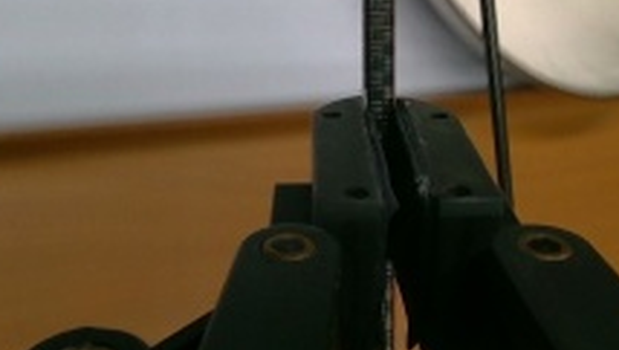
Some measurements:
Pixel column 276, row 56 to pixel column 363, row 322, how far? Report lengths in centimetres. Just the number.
15.0
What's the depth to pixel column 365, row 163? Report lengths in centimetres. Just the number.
8.7
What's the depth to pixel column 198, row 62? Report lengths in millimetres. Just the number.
205
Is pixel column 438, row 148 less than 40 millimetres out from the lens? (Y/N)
N
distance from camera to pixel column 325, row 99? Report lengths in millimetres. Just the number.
224
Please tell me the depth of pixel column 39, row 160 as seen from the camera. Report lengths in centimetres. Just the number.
17.5
